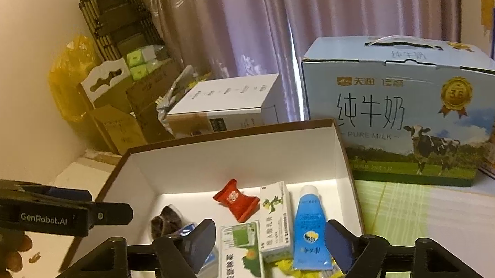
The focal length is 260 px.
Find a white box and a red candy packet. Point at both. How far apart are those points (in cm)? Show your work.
White box: at (250, 101), depth ≈ 39.6 cm
Red candy packet: at (243, 204), depth ≈ 39.0 cm
Offset in the image plane ≈ 16.2 cm
Depth offset = 39.6 - 39.0 = 0.6 cm
Distance = √(offset in the image plane² + depth offset²) = √(16.2² + 0.6²) = 16.2 cm
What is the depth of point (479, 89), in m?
0.23
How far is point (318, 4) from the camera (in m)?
1.09
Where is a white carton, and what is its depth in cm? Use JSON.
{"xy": [275, 220], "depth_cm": 33.1}
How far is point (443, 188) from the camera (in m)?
0.35
